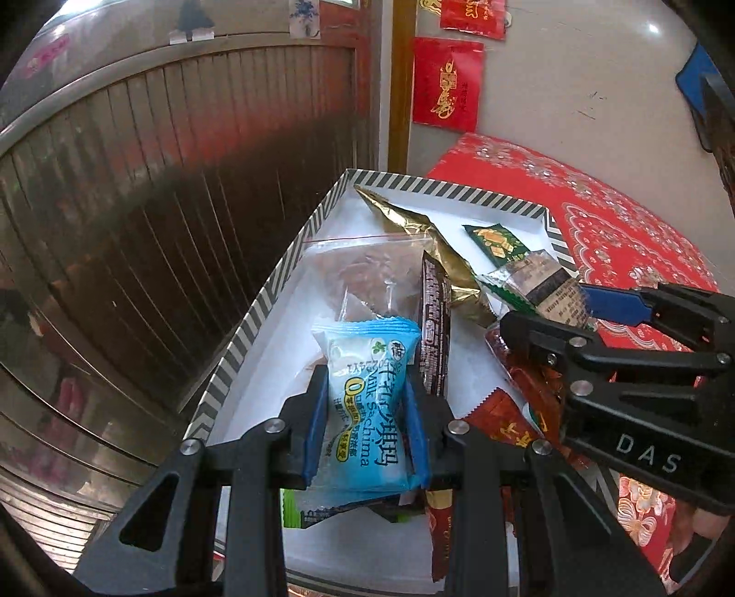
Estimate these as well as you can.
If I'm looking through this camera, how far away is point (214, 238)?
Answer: Roughly 0.327m
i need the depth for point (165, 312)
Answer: Roughly 0.284m
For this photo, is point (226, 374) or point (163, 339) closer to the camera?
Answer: Point (226, 374)
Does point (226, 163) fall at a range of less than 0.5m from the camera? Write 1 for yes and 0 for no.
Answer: 1
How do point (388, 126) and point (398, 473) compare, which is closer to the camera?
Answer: Point (398, 473)
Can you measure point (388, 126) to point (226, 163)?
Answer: Roughly 0.464m
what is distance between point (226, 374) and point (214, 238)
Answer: Roughly 0.262m
